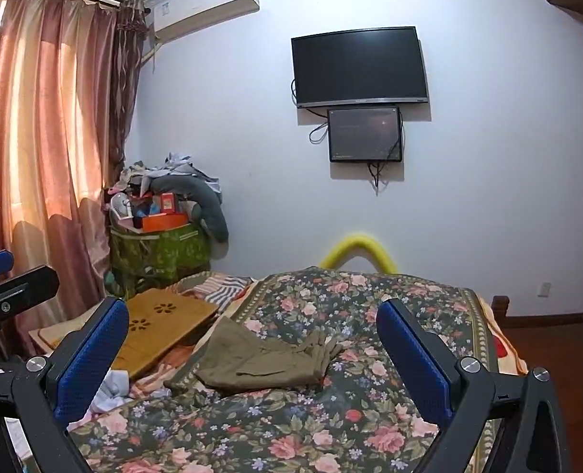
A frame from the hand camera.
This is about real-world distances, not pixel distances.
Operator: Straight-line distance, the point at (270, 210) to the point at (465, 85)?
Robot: Approximately 1.414 metres.
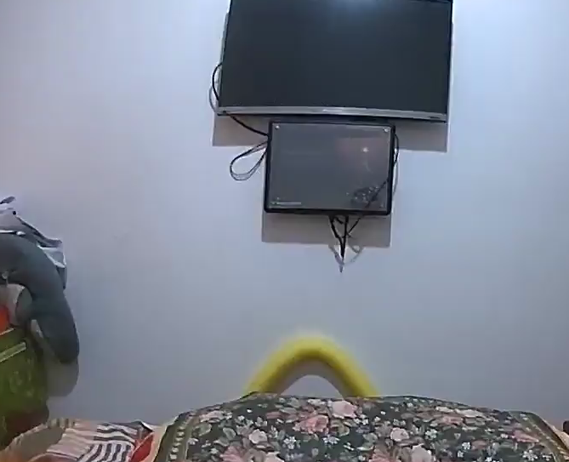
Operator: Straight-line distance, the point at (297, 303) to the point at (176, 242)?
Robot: Approximately 0.463 metres.
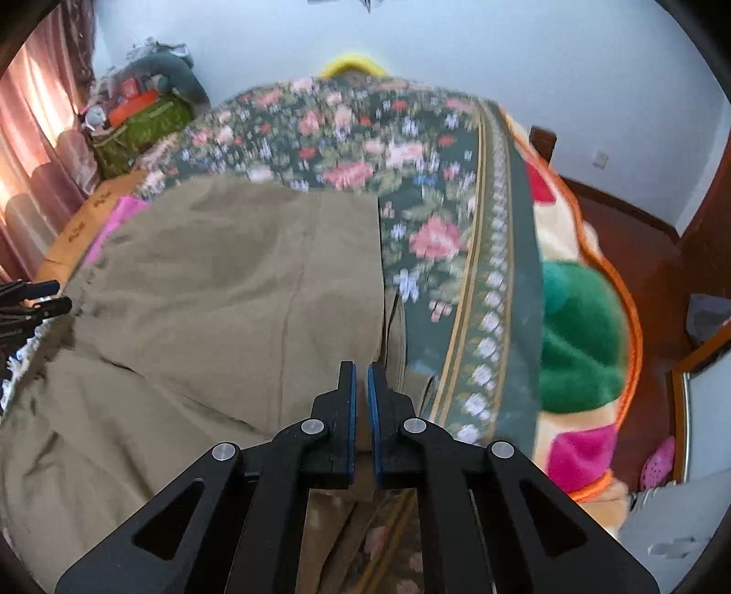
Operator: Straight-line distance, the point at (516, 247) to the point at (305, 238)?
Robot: Approximately 0.181 metres.
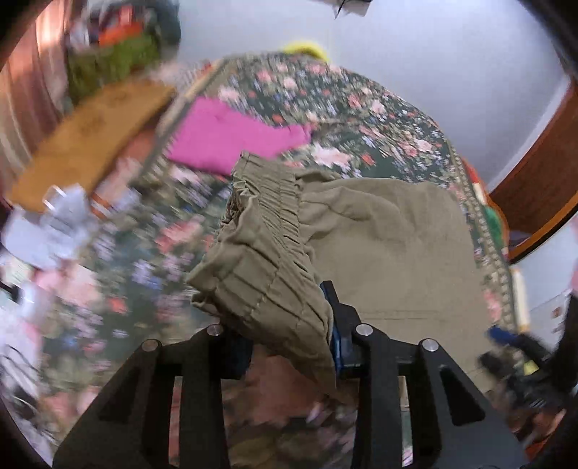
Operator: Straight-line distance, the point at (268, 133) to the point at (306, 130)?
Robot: Approximately 0.078 metres.
